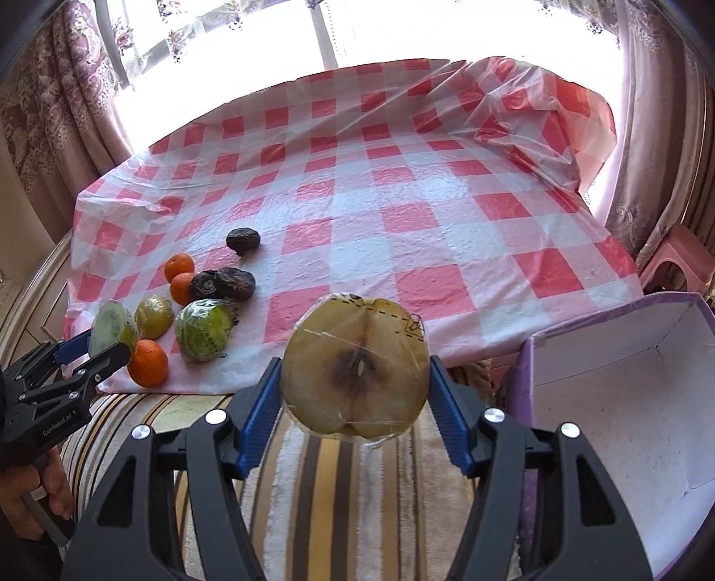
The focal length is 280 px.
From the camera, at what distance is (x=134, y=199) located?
42.2cm

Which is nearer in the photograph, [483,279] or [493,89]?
[483,279]

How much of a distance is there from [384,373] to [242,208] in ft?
1.273

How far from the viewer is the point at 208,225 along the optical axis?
15.26 inches

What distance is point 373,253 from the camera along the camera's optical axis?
25.8 centimetres

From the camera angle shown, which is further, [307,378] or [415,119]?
[415,119]

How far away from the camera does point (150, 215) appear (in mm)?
440

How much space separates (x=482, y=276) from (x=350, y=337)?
0.517ft

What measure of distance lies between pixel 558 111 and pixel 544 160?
0.255 ft

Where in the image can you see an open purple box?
(626, 402)

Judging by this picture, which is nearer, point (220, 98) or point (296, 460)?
point (296, 460)

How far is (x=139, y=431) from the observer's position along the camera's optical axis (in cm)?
5.8

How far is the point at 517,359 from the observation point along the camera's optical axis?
6.78 inches

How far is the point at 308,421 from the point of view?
0.327ft

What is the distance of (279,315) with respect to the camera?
23.1cm

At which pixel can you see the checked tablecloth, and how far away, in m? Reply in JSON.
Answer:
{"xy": [402, 192], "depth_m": 0.326}

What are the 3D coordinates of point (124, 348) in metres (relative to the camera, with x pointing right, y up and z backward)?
(-0.172, -0.040, -0.148)

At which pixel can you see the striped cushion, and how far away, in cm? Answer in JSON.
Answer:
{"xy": [340, 492], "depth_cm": 11.6}

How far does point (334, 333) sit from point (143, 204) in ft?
1.936

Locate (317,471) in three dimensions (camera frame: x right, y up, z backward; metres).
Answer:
(-0.021, -0.096, -0.126)
